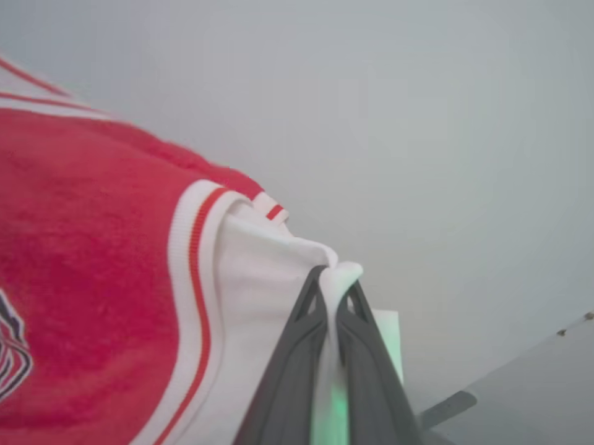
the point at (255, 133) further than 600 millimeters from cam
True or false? False.
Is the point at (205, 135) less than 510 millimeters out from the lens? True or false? True.
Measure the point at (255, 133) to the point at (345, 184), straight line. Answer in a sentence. The Euclidean distance from the point at (255, 133) to the point at (345, 184) measures 82 millimeters.
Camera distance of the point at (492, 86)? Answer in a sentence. Along the camera's viewing axis, the point at (492, 86) is 186 millimeters out.
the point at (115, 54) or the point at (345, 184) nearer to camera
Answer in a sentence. When the point at (115, 54) and the point at (345, 184) are compared by distance to the camera, the closer is the point at (345, 184).
